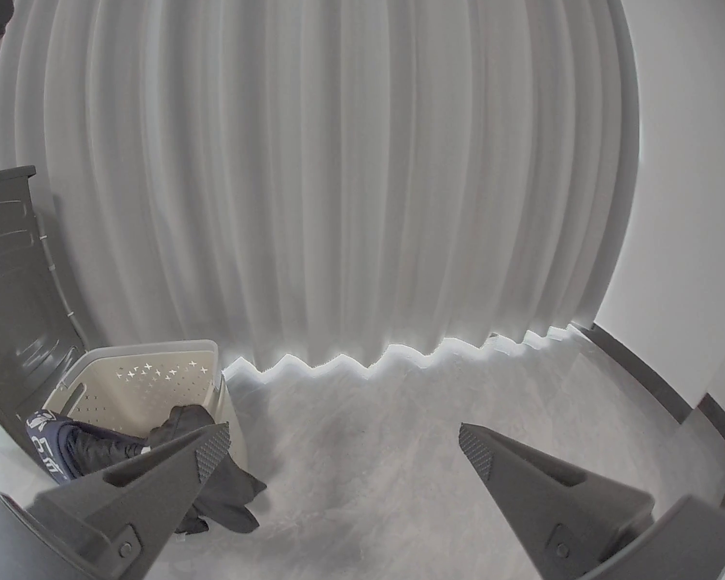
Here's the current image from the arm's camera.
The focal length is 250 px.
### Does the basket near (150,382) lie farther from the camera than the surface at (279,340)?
No.

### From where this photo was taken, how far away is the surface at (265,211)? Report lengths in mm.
660 millimetres.

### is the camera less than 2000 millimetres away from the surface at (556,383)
Yes.

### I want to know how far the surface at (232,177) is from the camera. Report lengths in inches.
22.1 inches.

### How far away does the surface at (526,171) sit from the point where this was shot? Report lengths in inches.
27.5 inches.

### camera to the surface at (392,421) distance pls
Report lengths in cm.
71.4 centimetres.

